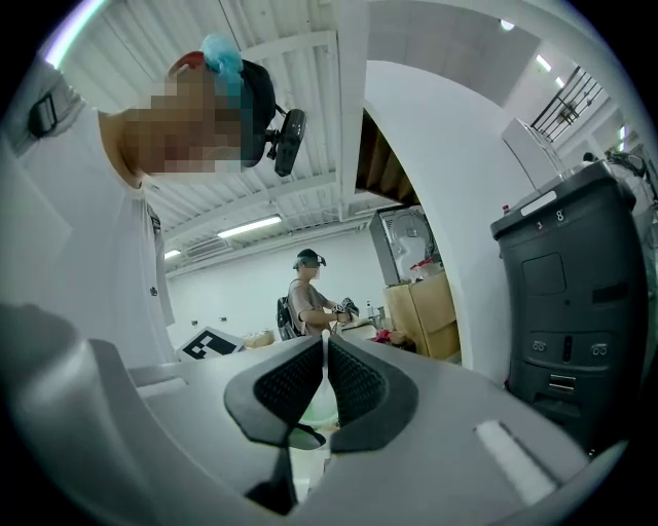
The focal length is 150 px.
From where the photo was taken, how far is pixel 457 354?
634mm

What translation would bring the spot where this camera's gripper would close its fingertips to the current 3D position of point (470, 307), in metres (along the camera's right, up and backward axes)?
(0.630, -0.151, -0.430)

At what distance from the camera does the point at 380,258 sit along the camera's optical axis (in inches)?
68.98

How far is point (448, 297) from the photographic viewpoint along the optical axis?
65.3cm

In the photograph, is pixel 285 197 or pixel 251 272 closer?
pixel 285 197

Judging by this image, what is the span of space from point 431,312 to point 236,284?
3.57 m

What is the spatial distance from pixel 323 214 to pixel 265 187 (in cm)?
131.8

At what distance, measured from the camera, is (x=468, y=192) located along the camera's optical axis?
583 mm

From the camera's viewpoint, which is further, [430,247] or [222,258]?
[222,258]

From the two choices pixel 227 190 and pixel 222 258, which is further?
pixel 222 258

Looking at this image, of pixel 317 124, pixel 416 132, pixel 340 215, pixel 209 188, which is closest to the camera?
pixel 416 132

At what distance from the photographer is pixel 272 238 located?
325.2cm

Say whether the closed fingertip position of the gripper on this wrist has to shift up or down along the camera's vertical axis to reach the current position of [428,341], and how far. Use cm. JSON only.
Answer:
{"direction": "down", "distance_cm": 34.0}

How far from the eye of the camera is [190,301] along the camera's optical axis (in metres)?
3.13

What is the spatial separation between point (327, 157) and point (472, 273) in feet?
6.19

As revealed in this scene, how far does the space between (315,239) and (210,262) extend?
7.870ft

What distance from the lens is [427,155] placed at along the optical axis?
0.68 metres

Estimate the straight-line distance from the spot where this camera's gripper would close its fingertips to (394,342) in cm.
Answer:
87.1

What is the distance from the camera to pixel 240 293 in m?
3.12

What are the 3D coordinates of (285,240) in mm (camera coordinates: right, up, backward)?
(-901, 427, -3134)

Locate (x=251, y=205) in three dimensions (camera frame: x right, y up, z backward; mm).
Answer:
(-1097, 787, -2010)

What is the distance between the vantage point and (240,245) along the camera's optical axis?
318.0 cm

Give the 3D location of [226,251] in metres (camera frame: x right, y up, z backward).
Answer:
(-2.172, 0.222, -2.973)

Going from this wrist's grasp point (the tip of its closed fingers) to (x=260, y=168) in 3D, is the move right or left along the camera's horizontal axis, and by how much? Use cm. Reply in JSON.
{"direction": "left", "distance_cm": 82.0}

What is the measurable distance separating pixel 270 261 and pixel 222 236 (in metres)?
1.17

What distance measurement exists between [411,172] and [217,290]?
13.268 ft

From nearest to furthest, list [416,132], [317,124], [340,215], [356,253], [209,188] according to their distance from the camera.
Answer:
[416,132] < [317,124] < [209,188] < [340,215] < [356,253]
